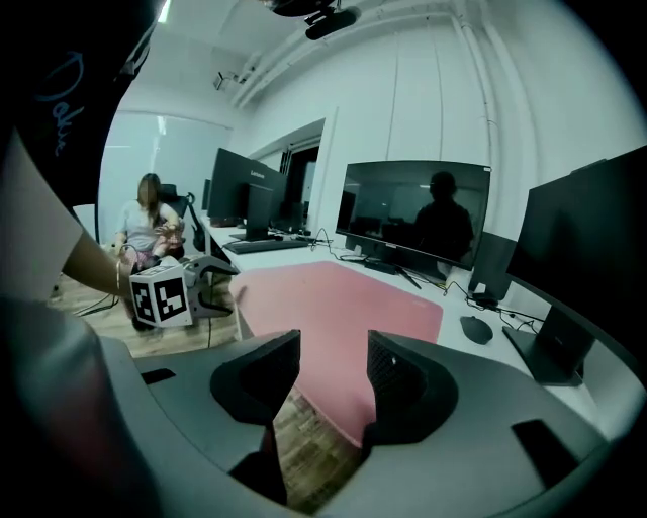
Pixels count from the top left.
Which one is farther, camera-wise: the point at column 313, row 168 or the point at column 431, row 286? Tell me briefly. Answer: the point at column 313, row 168
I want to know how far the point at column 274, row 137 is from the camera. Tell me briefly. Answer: It's roughly 153 cm from the lens.
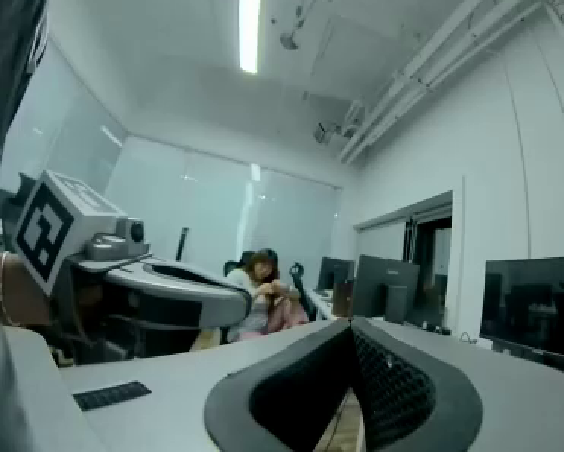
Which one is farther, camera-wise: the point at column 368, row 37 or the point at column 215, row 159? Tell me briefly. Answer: the point at column 215, row 159
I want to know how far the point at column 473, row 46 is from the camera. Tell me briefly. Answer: It's roughly 101 cm from the lens.
